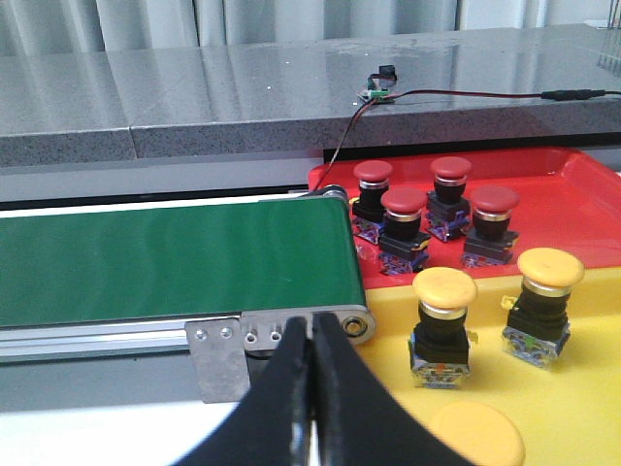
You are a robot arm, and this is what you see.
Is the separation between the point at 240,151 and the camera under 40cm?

no

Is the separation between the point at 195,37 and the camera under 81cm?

no

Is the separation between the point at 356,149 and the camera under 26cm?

no

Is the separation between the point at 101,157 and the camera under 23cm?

no

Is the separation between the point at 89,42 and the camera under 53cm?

no

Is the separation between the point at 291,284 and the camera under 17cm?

no

